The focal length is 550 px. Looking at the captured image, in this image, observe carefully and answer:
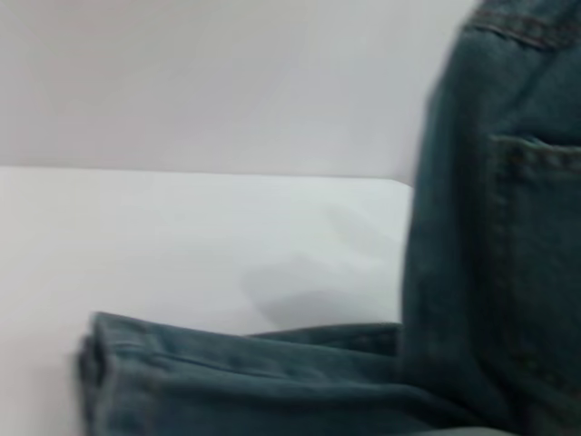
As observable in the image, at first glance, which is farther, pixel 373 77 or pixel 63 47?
pixel 373 77

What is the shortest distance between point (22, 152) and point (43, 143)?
14 mm

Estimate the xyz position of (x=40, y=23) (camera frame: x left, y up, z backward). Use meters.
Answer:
(0.140, 0.113, -0.320)

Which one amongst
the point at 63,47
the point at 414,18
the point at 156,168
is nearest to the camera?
the point at 63,47

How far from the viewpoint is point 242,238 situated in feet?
1.267

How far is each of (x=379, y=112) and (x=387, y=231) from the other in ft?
0.561

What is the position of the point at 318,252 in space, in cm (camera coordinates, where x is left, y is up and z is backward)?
(-2.5, -2.4, -41.3)

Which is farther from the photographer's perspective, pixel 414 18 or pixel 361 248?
pixel 414 18

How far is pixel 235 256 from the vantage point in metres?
0.355

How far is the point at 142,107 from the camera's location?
0.401m

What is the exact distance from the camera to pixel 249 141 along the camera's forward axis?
50.2cm

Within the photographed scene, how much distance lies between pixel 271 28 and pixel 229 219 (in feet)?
0.536

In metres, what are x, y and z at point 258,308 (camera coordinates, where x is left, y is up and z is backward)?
(0.014, -0.049, -0.305)

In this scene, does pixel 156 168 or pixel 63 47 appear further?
pixel 156 168

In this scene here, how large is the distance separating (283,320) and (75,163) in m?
0.193

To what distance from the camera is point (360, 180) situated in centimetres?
66.0

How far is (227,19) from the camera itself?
1.360 ft

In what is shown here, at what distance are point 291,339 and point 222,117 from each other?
239 mm

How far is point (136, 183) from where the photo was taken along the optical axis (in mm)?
407

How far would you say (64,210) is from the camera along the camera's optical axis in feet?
1.086

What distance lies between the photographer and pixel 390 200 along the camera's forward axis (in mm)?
620

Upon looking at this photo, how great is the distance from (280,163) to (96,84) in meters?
0.222

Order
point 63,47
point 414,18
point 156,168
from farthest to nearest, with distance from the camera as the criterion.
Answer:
1. point 414,18
2. point 156,168
3. point 63,47
